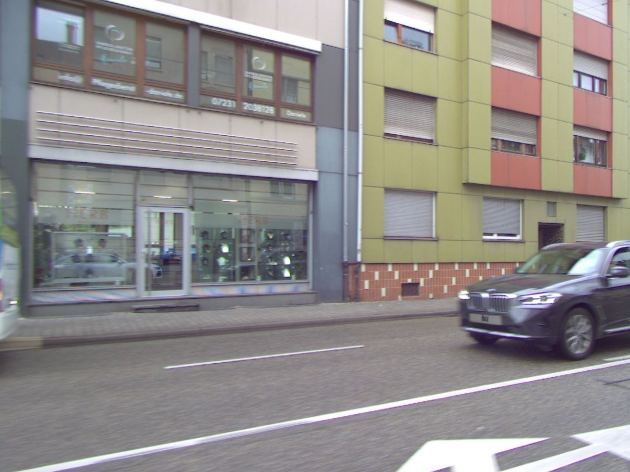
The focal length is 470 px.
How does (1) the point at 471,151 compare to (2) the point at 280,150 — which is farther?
(1) the point at 471,151

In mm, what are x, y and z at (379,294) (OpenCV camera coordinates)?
(2014, 1742, 14548)

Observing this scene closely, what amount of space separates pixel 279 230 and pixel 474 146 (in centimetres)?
2079

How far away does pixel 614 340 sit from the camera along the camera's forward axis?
7.36 m

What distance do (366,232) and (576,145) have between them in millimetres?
11198

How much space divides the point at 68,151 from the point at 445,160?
35.8 ft

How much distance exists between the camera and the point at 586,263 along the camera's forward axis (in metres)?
8.46

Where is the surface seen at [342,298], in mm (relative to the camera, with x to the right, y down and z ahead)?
(823, 1761, 13775)

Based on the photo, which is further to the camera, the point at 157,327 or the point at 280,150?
the point at 280,150

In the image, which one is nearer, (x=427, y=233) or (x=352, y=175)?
(x=352, y=175)

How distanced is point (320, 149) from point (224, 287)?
15.0 ft

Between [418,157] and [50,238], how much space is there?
10.4 metres

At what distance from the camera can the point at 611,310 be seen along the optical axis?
6737mm

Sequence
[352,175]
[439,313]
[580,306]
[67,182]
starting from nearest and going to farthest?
[580,306] → [439,313] → [352,175] → [67,182]

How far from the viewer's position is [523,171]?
1696 centimetres

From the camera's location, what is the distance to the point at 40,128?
10.8 metres

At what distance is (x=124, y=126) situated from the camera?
1139cm

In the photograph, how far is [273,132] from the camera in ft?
43.0

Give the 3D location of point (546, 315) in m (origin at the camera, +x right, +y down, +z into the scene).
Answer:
(3.37, 1.12, 6.64)

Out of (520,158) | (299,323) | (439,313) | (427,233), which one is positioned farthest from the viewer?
(520,158)

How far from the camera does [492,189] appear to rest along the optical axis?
1670 cm

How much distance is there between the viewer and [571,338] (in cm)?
659

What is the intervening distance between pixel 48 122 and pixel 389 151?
8988 millimetres
